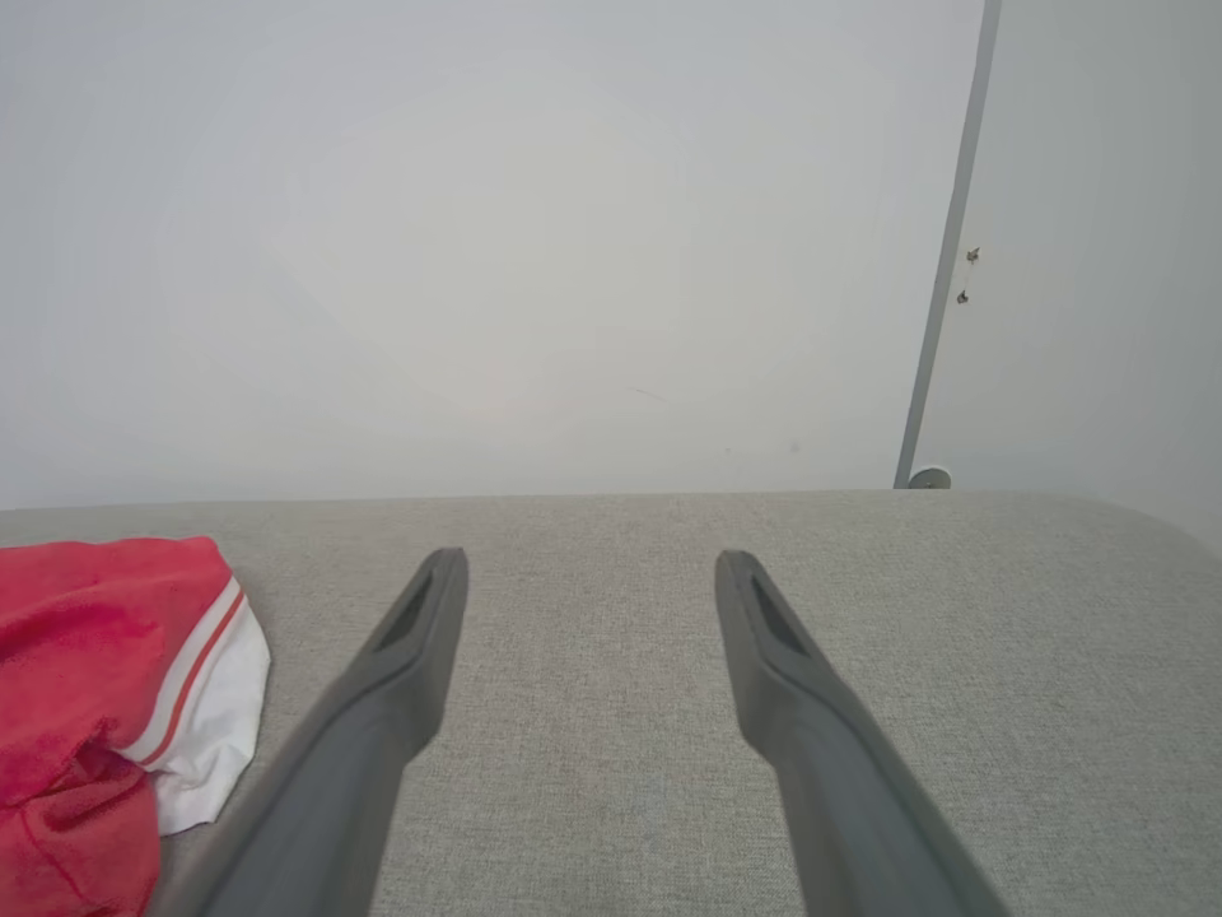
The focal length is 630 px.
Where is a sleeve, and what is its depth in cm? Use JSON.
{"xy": [192, 746], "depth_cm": 25.1}
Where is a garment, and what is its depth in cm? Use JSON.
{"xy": [22, 734], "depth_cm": 20.8}
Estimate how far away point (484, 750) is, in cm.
26.3
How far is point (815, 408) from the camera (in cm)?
58.3
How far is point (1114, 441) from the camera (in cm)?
64.8
